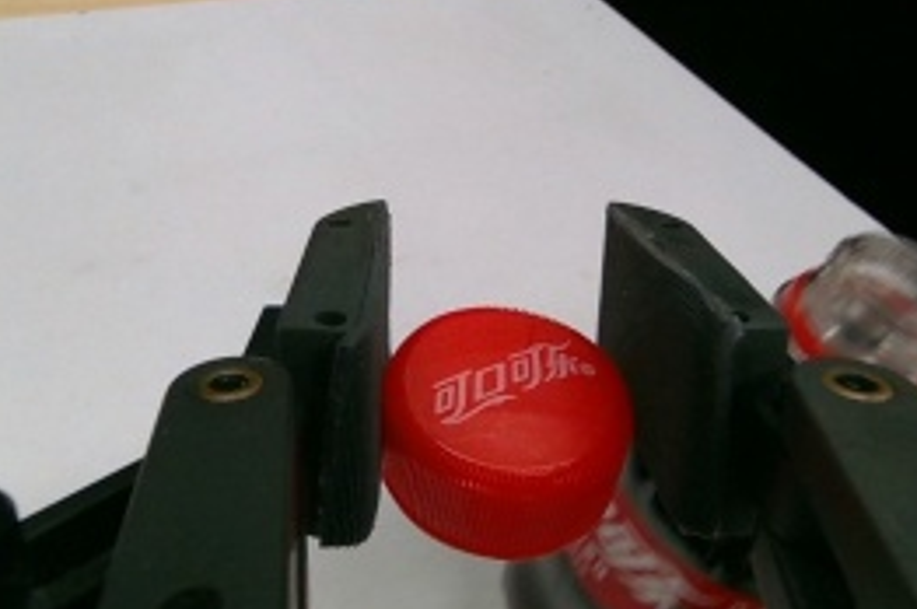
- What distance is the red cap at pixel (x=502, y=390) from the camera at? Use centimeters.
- 9 cm
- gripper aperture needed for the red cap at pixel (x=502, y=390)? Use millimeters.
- 29 mm
